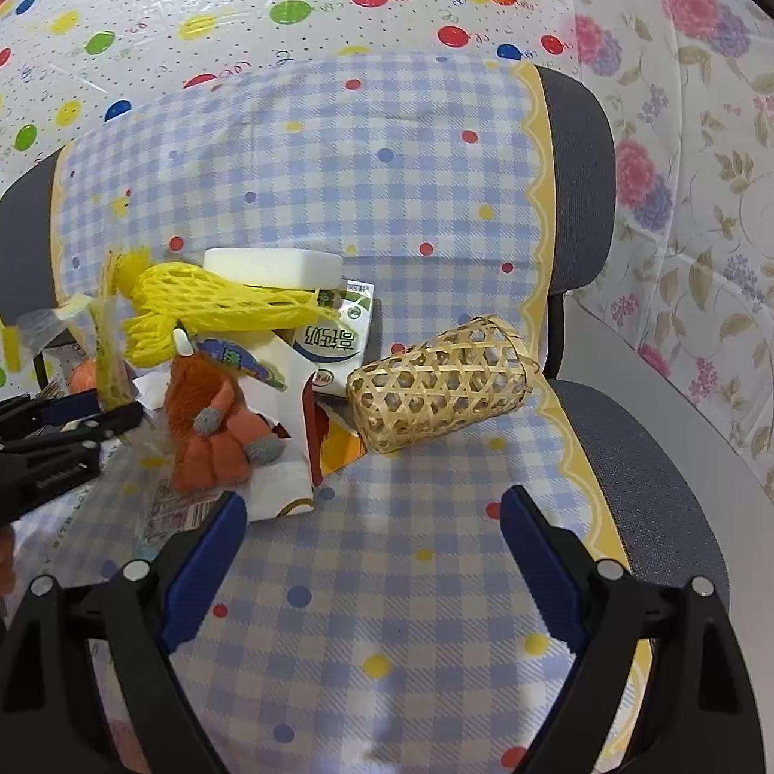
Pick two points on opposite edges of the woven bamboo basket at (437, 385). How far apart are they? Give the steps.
Real span ≈ 7.2 cm
Edges: (424, 343), (461, 428)
Span in the image = √((461 − 424)² + (428 − 343)²) = 93 px
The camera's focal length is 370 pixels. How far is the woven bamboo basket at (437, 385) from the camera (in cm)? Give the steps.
Distance = focal length × real span ÷ span in the image = 370 × 7.2 ÷ 93 = 28.6 cm
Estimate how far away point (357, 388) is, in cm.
26.8
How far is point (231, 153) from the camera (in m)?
0.28
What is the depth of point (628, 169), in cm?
37.4
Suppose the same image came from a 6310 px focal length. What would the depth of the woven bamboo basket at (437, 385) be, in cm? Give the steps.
Distance = focal length × real span ÷ span in the image = 6310 × 7.2 ÷ 93 = 488.5 cm
